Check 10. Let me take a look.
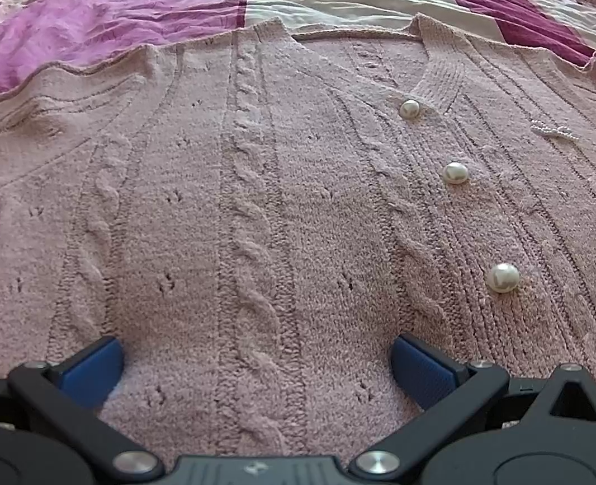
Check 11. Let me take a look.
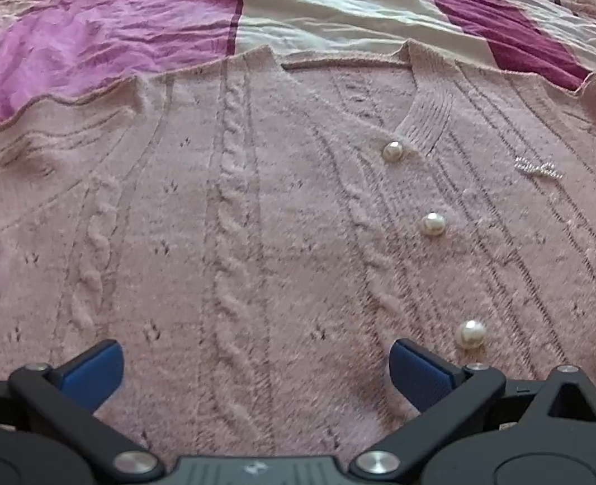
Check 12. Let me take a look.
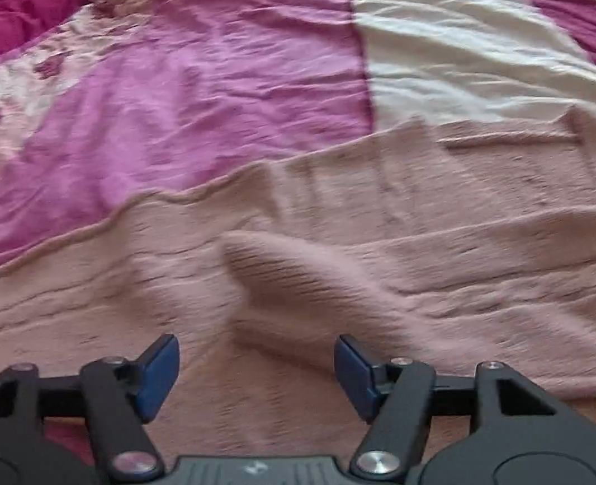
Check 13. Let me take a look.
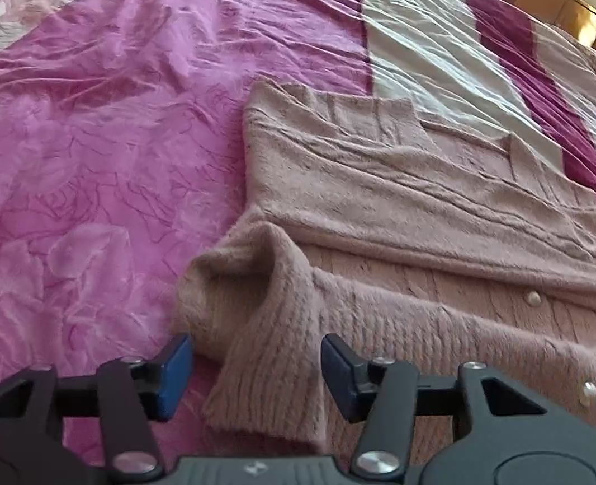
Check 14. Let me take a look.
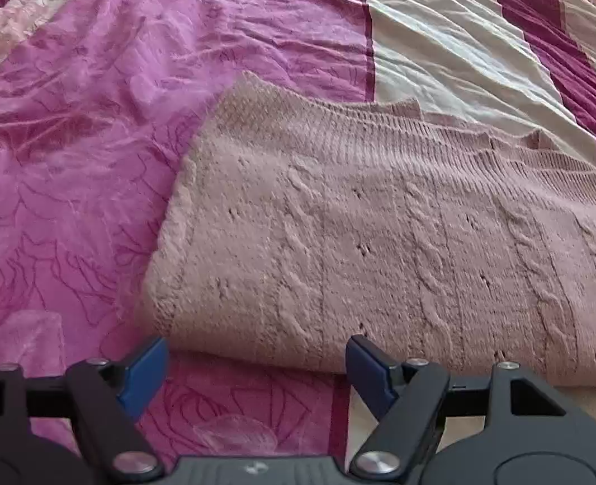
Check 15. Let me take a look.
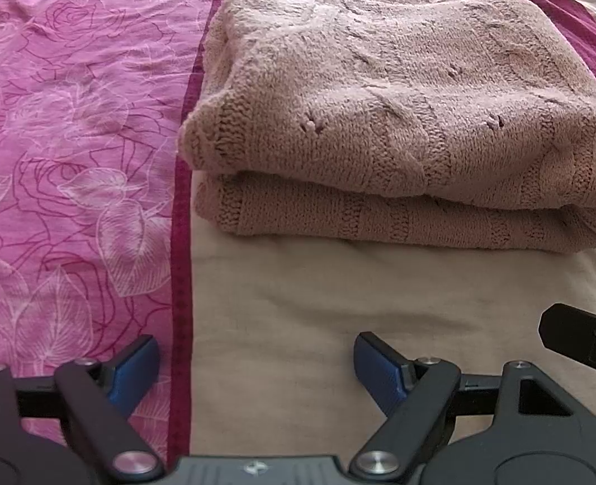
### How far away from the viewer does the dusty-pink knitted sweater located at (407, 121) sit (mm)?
152 mm

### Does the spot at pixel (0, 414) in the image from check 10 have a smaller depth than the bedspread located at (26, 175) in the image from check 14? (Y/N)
Y

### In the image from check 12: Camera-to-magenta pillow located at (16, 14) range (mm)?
676 mm

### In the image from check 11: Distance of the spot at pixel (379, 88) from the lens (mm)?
333 mm

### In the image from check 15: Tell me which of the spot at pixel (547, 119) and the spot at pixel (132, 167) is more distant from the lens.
the spot at pixel (132, 167)

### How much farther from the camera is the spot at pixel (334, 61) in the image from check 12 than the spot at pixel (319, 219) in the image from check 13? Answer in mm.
165 mm

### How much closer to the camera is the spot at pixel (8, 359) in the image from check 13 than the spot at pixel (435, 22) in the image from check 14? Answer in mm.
387 mm

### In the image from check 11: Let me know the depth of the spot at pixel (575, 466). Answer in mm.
51 mm

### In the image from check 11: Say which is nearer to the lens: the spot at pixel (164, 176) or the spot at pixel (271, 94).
the spot at pixel (164, 176)

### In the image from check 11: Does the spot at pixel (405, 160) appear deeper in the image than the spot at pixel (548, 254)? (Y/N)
Y

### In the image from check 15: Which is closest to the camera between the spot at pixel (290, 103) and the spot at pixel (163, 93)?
the spot at pixel (290, 103)

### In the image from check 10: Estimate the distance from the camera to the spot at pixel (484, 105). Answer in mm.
268 mm

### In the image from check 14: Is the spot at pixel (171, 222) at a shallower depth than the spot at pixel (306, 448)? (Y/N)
N

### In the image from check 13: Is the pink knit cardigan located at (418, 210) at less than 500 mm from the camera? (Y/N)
Y

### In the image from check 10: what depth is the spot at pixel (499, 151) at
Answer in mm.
230 mm

